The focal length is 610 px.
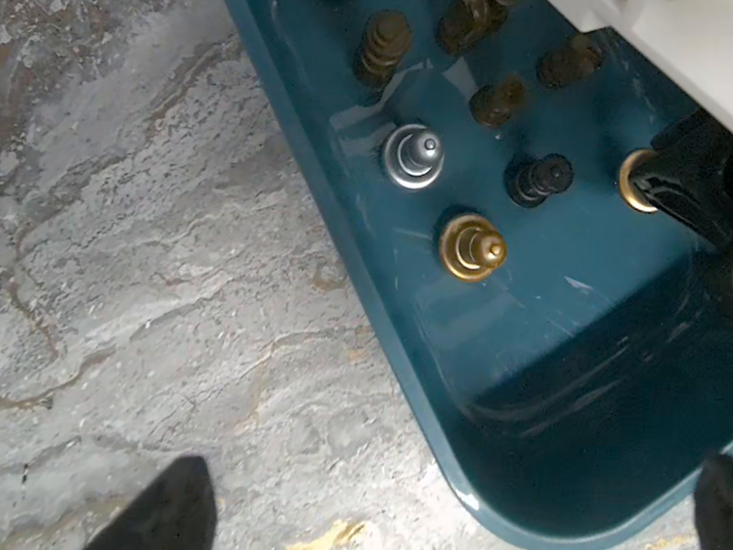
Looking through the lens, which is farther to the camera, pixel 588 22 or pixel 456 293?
pixel 456 293

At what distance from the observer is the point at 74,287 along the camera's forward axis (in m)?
0.238

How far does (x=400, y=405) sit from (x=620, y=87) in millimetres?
156

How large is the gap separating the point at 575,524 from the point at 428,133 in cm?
13.3

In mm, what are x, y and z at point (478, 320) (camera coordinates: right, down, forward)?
(46, 16, 249)

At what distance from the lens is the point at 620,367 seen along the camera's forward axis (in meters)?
0.254

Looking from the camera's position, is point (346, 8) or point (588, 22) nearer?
point (588, 22)

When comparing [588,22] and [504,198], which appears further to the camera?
[504,198]

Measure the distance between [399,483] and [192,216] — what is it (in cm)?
12.2

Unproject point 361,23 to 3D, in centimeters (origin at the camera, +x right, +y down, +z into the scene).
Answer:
(-0.2, -9.5, 23.7)

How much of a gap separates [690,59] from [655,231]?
148mm

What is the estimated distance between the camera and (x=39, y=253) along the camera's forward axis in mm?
237

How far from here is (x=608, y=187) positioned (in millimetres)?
252

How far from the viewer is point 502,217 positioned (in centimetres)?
24.8

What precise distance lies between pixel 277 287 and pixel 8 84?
11.6 cm

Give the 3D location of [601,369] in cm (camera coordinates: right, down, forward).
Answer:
(9.8, 3.5, 25.4)

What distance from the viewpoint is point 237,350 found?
0.804ft

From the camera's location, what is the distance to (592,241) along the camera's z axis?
25.3 centimetres

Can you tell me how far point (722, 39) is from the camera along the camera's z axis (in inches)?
4.61

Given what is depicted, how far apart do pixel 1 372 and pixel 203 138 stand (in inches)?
3.84

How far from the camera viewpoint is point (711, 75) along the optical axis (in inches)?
4.71
